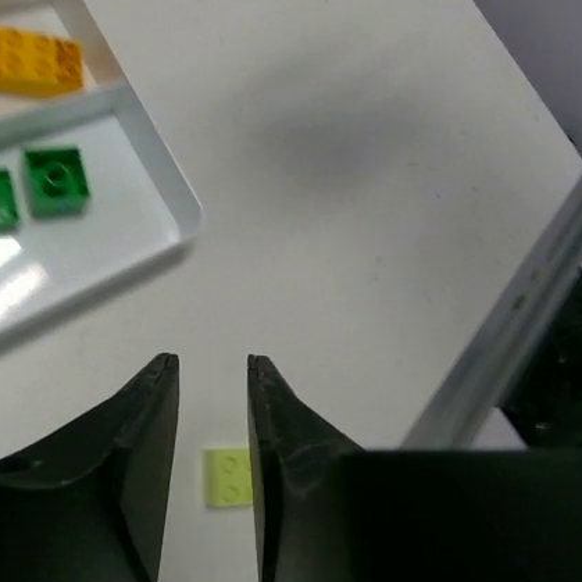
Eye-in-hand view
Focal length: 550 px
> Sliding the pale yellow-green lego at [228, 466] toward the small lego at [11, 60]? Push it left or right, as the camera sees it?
Left.
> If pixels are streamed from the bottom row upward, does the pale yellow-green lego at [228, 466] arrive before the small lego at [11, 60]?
Yes.
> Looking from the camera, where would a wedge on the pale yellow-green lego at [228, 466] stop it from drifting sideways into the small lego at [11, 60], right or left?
Left.
